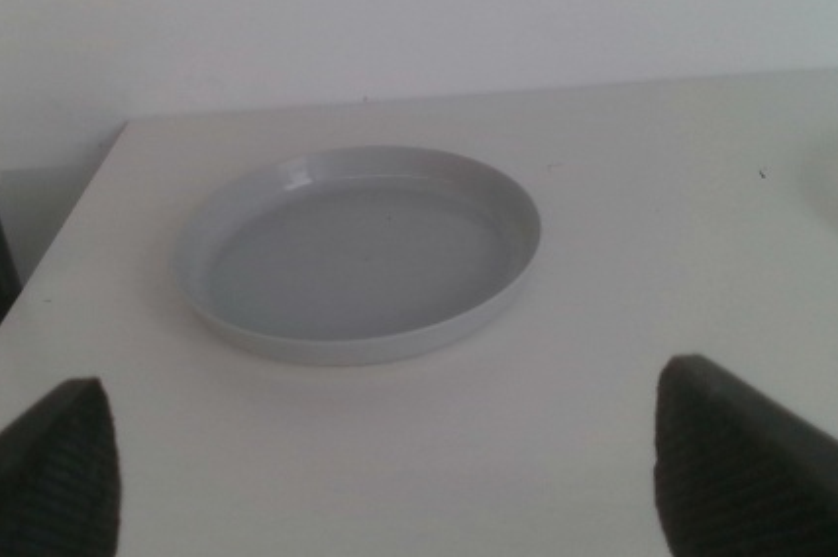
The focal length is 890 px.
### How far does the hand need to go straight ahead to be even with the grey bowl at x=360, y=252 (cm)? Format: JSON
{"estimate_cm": 33.3}

